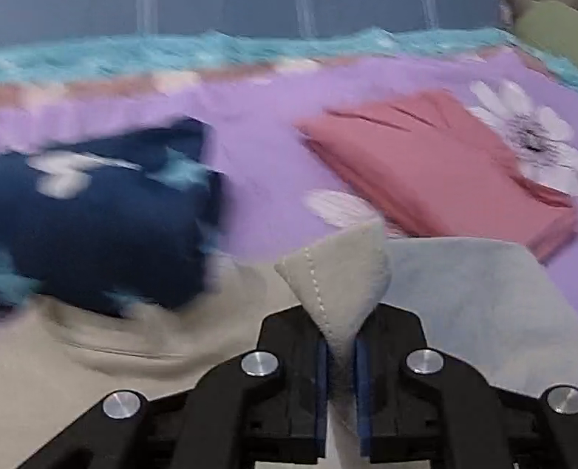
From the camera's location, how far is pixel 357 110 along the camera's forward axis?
0.539 m

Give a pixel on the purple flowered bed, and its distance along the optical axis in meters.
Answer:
(275, 131), 0.536 meters

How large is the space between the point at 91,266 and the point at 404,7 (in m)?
0.875

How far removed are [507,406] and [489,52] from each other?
903 millimetres

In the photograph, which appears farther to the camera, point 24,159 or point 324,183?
point 324,183

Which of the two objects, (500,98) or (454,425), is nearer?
(454,425)

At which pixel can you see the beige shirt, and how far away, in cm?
(341, 278), 9.3 cm

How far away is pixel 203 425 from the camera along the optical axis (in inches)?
2.71

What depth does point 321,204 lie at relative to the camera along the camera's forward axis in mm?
440

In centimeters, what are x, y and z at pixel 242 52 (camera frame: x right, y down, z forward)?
(-8.4, -30.1, 71.8)

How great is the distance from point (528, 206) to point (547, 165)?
0.210 meters

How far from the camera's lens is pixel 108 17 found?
64.3cm

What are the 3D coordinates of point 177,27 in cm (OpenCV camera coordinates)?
(-19.6, -34.0, 69.8)

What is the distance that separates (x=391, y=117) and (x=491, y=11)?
687mm

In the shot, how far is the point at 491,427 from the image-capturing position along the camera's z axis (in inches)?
2.50

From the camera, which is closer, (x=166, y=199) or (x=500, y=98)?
(x=166, y=199)

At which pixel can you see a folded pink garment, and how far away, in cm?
[437,168], 45.7 cm

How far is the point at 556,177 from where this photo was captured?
56.7 centimetres

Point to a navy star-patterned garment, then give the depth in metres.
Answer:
(38, 227), 0.281 metres

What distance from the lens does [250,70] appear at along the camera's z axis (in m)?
0.677

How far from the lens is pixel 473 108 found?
61.9 centimetres
